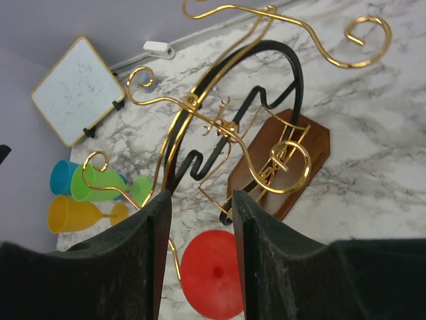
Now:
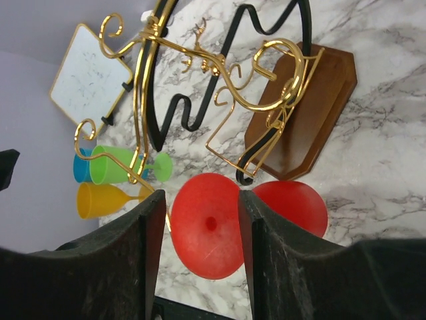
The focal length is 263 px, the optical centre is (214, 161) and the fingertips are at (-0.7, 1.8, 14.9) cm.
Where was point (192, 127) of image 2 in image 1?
[197, 176]
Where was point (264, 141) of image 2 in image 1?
[248, 189]
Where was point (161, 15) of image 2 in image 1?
[201, 94]
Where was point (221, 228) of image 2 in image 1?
[227, 277]
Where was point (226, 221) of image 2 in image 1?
[231, 272]
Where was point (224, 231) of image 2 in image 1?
[229, 280]
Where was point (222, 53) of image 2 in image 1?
[234, 120]
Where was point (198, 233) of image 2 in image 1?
[206, 278]
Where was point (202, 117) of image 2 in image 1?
[208, 170]
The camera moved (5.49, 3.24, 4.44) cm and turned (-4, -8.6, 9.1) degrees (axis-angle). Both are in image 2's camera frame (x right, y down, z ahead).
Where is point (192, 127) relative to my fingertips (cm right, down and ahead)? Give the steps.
Match in image 1: (197, 176)
Lens distortion: small
Corrected for the turn = (197, 176) rotated by (4, 8.6, -9.1) degrees = (238, 157)
Shift in x = 238 - 192 = 46 px
Pixels from centre = 238 - 214 = 24 px
Depth = (focal length * move right - pixels from centre * move ahead) / shift = (263 * 5.49 - 24 * 4.44) / 46 = (1443.87 - 106.56) / 46 = 1337.31 / 46 = 29.1 cm
Right of the camera = (x - centre x) * depth / focal length = (192 - 214) * 29.1 / 263 = -2.4 cm
Down from the camera = (y - centre y) * depth / focal length = (127 - 161) * 29.1 / 263 = -3.8 cm
From the fingertips = (right, down, depth) - fingertips = (-2.4, -3.8, 29.1) - (-0.7, 1.8, 14.9) = (-1.7, -5.6, 14.2) cm
Between the fingers? no
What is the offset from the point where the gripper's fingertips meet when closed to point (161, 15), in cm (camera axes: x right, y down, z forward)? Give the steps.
Match in image 1: (201, 94)
Lens distortion: small
Corrected for the turn = (201, 94) rotated by (4, 8.6, -9.1) degrees = (228, 74)
Shift in x = 228 - 161 = 67 px
Pixels from centre = 228 - 214 = 14 px
Depth = (focal length * move right - pixels from centre * move ahead) / shift = (263 * 5.49 - 14 * 4.44) / 67 = (1443.87 - 62.16) / 67 = 1381.71 / 67 = 20.6 cm
Right of the camera = (x - centre x) * depth / focal length = (161 - 214) * 20.6 / 263 = -4.2 cm
Down from the camera = (y - centre y) * depth / focal length = (15 - 161) * 20.6 / 263 = -11.4 cm
From the fingertips = (right, down, depth) - fingertips = (-4.2, -11.4, 20.6) - (-0.7, 1.8, 14.9) = (-3.5, -13.2, 5.7) cm
Between the fingers? no
